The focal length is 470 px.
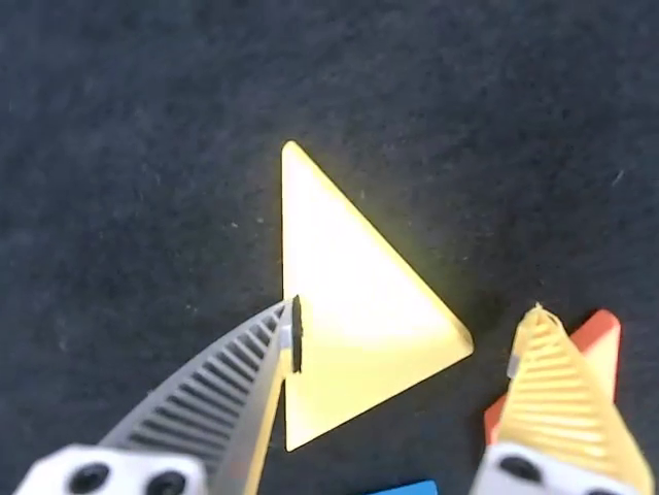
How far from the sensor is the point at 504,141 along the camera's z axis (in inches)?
4.07

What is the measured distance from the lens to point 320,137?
10.2 cm

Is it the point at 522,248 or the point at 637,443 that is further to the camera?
the point at 637,443

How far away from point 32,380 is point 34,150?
68mm

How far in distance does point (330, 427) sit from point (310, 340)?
0.114 feet

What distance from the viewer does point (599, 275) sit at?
117 mm

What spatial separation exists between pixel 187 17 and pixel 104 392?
10.3 centimetres

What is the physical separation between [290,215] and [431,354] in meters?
0.057

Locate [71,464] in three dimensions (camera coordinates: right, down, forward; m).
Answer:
(-0.037, 0.034, 0.071)

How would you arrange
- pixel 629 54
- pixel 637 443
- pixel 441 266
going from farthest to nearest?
pixel 637 443, pixel 441 266, pixel 629 54

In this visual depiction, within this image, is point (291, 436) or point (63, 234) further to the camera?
point (291, 436)

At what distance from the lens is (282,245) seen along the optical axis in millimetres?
114

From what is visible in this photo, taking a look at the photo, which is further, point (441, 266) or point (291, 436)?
point (291, 436)

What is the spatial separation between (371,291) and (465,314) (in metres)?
0.027

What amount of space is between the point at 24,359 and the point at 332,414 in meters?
0.088

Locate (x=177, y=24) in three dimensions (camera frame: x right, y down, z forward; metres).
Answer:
(-0.028, -0.043, 0.093)

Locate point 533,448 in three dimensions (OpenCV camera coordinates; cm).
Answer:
(3.6, 3.5, 7.9)

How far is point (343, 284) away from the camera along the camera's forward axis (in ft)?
0.382

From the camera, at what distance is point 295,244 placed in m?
0.113

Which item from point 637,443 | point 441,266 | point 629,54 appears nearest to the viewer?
point 629,54

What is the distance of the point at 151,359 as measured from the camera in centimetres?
12.8

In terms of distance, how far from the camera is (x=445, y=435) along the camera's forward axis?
14.3cm

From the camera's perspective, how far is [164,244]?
0.113 meters
